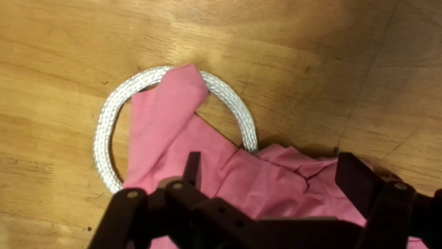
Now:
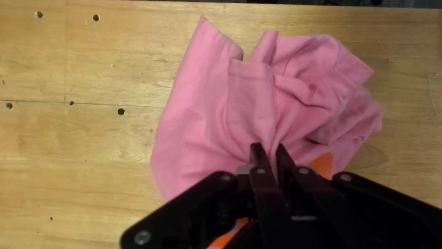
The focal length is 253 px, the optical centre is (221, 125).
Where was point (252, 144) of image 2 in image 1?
moved
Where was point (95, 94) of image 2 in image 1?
out of view
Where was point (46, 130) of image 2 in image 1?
out of view
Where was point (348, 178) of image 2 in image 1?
on the gripper
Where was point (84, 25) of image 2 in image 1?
out of view
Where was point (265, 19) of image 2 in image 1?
out of view
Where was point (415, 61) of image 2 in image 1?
out of view
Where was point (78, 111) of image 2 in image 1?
out of view
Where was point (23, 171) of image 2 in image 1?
out of view
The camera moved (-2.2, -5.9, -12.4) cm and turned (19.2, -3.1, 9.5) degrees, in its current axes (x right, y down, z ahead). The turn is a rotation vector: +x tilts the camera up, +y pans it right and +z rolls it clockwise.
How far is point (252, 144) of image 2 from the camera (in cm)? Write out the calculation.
Same point in image 1: it moved, so can't triangulate
Estimated depth ≈ 16.7 cm
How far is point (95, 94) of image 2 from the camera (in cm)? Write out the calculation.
Same point in image 1: out of view, so can't triangulate
Estimated depth ≈ 35.2 cm
